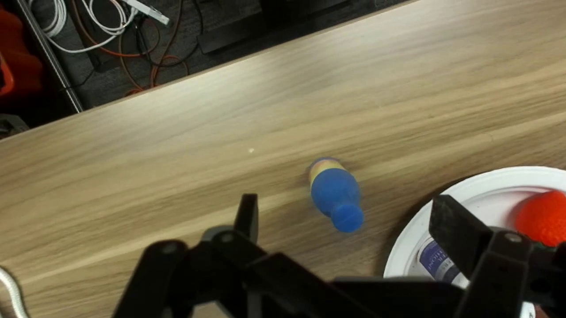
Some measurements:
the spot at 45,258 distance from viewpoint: 11.8 inches
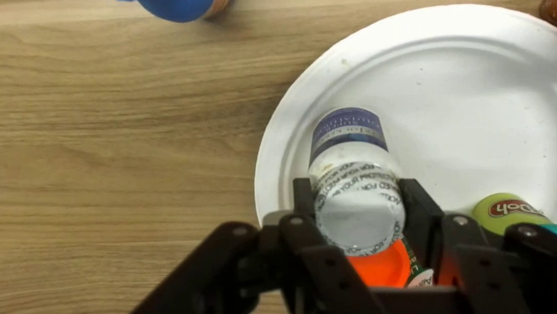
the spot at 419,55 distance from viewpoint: 8.2 inches
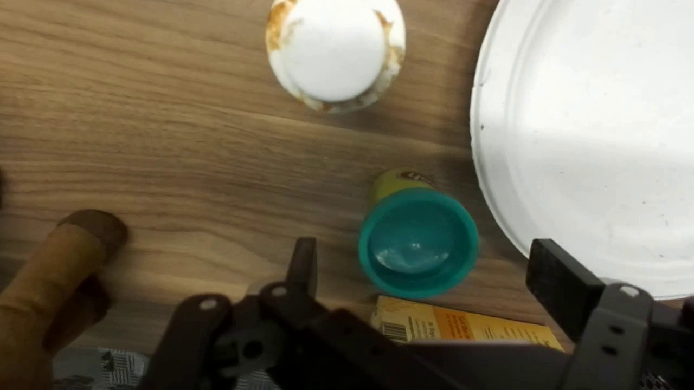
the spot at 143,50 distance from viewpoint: 7.4 inches
